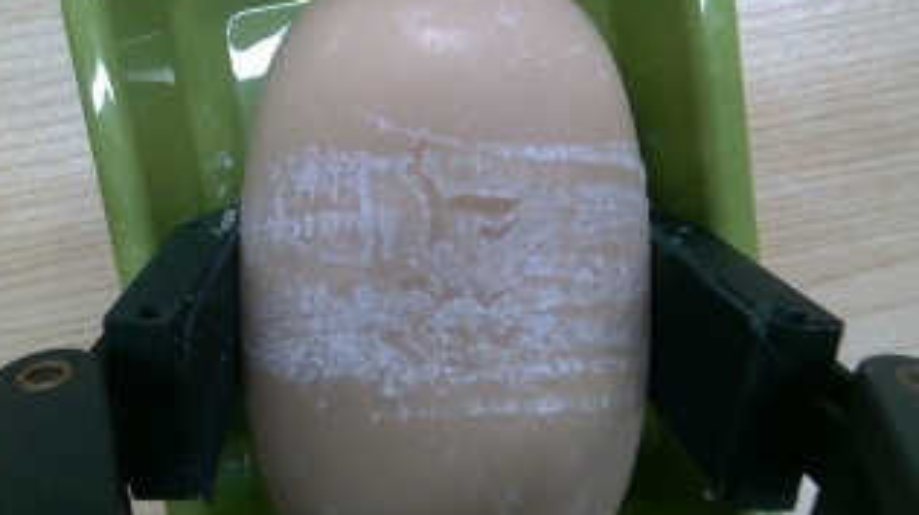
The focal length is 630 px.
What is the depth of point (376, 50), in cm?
7.4
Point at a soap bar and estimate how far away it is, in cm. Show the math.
Pixel: (446, 245)
Endpoints: (242, 276), (647, 276)
Size in pixels = 647 - 242 = 405 px
Physical size ≈ 5.1 cm
Distance = focal length * physical size / size in pixels = 630 * 5.1 / 405 = 7.9 cm
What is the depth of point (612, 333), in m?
0.076
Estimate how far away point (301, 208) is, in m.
0.075
